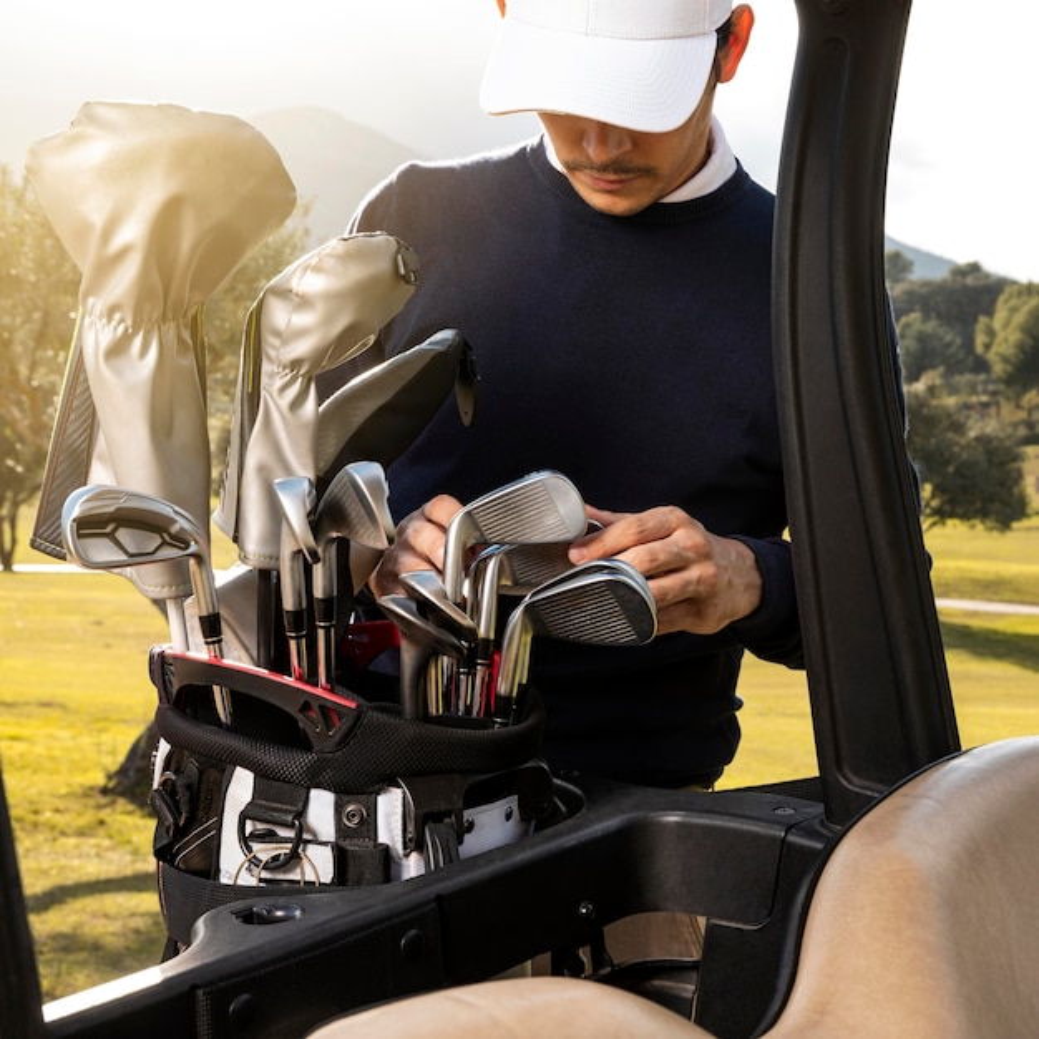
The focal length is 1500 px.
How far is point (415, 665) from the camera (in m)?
0.880
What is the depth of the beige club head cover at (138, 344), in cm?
85.5
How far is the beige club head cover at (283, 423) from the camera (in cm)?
89.4
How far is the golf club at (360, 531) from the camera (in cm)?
85.0
